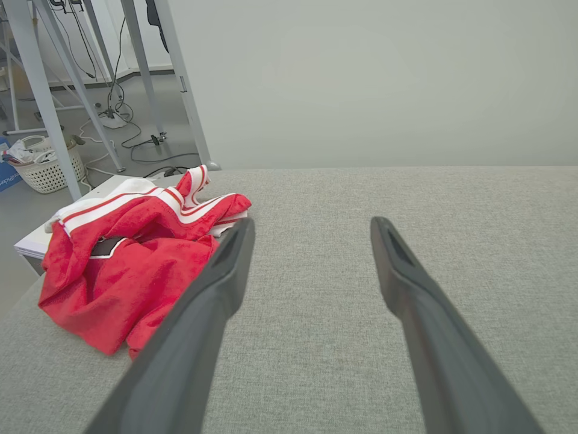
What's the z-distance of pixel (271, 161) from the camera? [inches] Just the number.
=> 28.9
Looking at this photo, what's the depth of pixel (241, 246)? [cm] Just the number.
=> 9.1
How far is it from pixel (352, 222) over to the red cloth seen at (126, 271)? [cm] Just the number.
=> 22.9
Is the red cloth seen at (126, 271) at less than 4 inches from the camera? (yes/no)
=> no
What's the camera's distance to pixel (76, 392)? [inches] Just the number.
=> 8.9
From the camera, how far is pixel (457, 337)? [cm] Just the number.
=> 6.0
